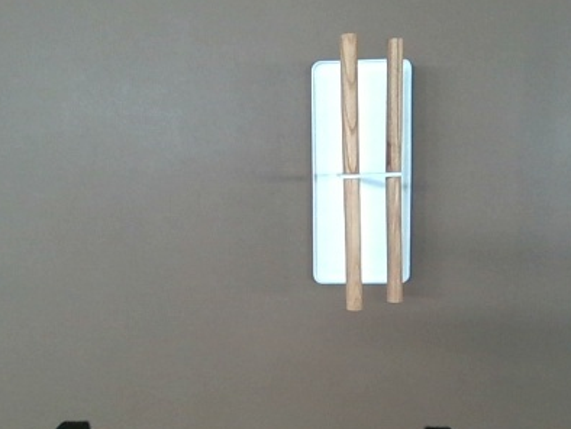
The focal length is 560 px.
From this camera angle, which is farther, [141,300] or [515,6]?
[141,300]

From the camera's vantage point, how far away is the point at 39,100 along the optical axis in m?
0.641

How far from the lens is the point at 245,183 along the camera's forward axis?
63.1 cm

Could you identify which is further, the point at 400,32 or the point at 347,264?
the point at 400,32

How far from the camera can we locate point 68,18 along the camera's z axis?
24.86 inches

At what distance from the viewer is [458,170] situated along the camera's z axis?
2.008ft

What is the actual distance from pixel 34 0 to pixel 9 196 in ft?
0.720

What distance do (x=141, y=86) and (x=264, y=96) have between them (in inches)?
5.41

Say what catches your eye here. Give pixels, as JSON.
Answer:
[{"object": "rack", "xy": [364, 170]}]

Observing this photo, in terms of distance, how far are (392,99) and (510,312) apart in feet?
0.898

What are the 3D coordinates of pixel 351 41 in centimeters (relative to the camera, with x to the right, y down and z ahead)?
(5.6, -14.7, 48.6)

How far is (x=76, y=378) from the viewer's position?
2.174 feet

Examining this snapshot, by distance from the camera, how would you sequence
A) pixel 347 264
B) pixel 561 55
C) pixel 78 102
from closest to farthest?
pixel 347 264 < pixel 561 55 < pixel 78 102

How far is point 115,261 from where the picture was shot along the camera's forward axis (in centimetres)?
64.8

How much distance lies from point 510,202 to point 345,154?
214 mm

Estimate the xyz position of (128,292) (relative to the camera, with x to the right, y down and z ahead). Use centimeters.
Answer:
(-18.2, 9.0, 65.0)

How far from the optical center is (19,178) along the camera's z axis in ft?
2.130

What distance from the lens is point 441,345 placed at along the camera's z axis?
62.7 cm
